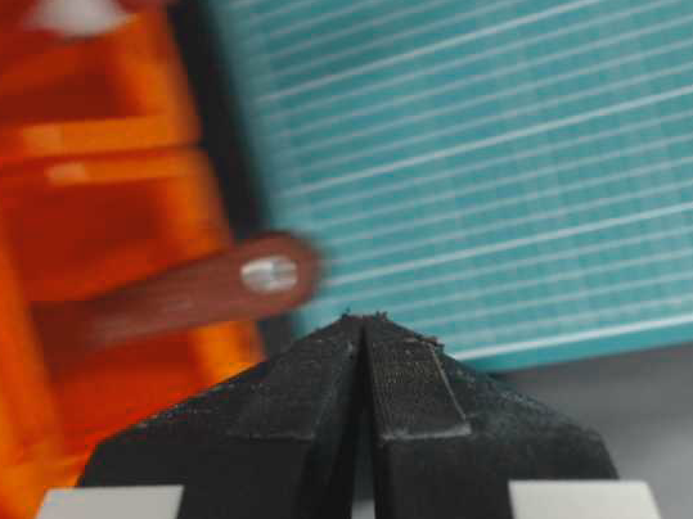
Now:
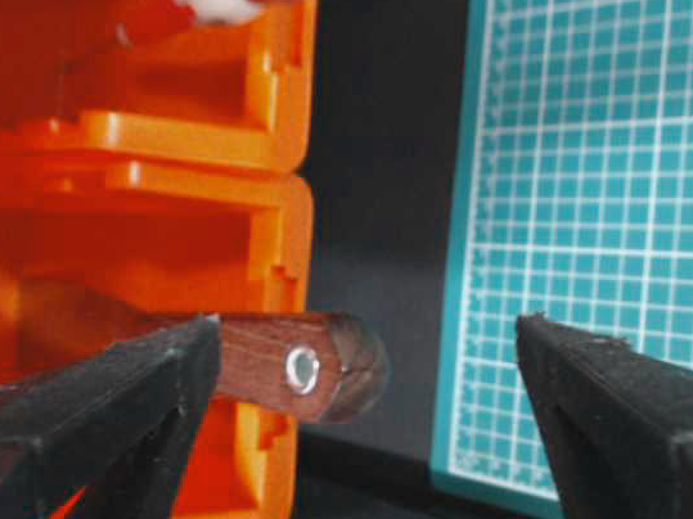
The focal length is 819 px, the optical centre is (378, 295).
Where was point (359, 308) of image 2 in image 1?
hidden
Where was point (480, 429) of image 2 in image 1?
hidden
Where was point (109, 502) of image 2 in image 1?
on the gripper
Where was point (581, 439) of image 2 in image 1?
on the gripper
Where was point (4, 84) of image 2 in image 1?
out of view
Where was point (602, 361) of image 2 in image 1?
on the gripper
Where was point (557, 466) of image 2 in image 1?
on the gripper
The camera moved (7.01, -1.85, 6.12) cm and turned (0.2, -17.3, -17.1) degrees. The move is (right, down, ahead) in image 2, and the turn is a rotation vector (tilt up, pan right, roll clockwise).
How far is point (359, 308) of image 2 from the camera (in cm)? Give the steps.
Same point in image 1: hidden, so can't triangulate
Depth ≈ 39.7 cm
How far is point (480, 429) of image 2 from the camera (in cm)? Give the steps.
Same point in image 1: hidden, so can't triangulate
Depth ≈ 35.1 cm
